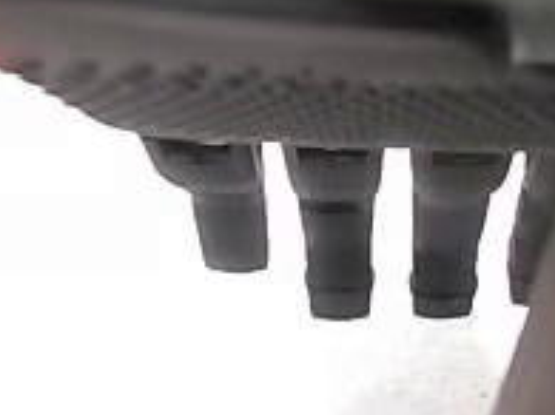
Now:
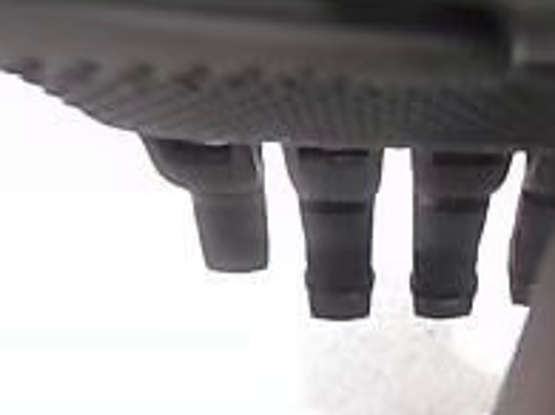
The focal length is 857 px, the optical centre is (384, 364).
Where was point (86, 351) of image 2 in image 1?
out of view
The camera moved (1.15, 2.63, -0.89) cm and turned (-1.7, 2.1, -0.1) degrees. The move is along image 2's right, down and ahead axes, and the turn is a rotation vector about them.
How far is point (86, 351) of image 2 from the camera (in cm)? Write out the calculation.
Match in image 1: out of view, so can't triangulate
Estimated depth ~ 55.1 cm
